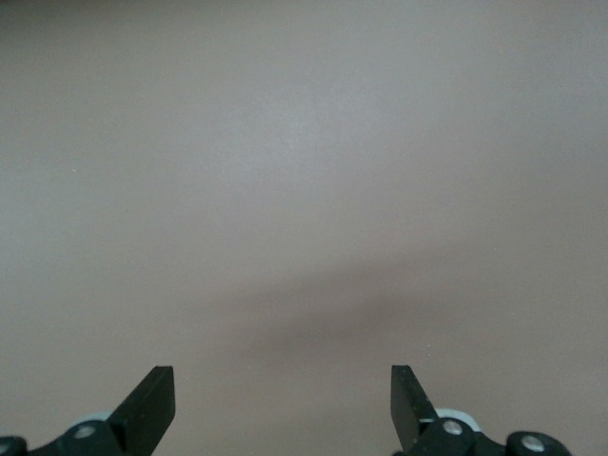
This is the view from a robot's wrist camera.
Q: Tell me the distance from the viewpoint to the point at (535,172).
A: about 55.2 centimeters
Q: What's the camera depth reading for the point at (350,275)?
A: about 57.7 centimeters
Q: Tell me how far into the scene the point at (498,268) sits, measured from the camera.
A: about 57.2 centimeters
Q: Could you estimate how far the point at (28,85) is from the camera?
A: about 54.3 centimeters
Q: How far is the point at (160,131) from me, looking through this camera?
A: about 54.9 centimeters
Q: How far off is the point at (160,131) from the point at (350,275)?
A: about 36.3 centimeters
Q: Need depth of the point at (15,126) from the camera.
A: about 55.1 centimeters
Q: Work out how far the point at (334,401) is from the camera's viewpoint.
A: about 60.0 centimeters
